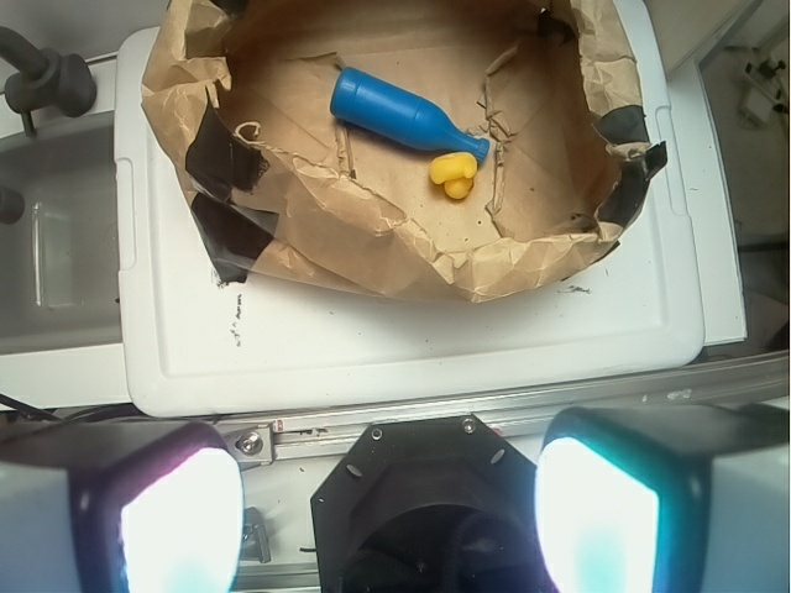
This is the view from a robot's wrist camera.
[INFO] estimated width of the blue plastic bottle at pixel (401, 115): 3.3 cm
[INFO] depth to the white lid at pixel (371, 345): 28.0 cm
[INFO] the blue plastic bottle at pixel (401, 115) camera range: 26.7 cm
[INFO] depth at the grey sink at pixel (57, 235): 29.4 cm
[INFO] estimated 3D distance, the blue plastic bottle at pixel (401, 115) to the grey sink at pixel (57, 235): 27.0 cm
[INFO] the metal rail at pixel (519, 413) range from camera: 27.8 cm
